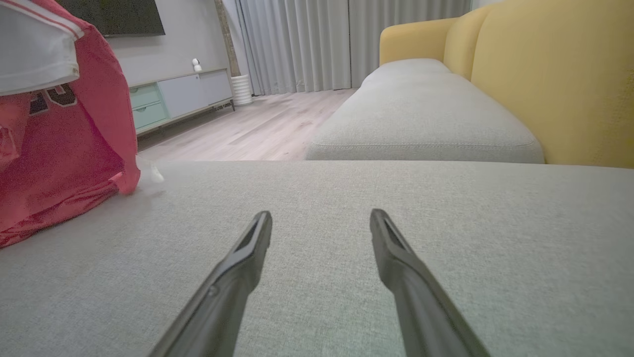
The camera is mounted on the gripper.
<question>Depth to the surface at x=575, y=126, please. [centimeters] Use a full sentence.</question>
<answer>The surface at x=575, y=126 appears at a camera distance of 45.4 centimetres.</answer>
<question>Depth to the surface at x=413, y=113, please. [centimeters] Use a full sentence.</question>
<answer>The surface at x=413, y=113 appears at a camera distance of 66.1 centimetres.</answer>
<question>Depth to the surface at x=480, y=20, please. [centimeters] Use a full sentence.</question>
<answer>The surface at x=480, y=20 appears at a camera distance of 123.2 centimetres.</answer>
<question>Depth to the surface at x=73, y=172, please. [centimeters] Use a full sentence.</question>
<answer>The surface at x=73, y=172 appears at a camera distance of 35.9 centimetres.</answer>
